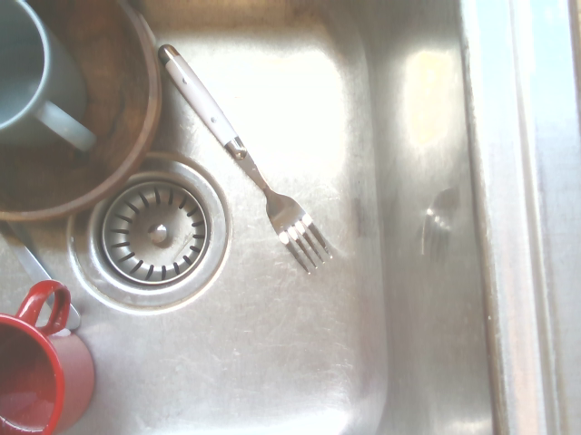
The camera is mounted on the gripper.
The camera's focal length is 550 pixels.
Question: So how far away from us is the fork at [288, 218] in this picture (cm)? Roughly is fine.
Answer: 41 centimeters

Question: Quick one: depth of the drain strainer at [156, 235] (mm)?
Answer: 409 millimeters

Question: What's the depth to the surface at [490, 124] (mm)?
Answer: 214 millimeters

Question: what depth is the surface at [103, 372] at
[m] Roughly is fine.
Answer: 0.40 meters

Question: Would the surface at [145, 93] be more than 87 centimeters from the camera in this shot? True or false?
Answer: false

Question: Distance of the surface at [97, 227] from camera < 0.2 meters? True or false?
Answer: false

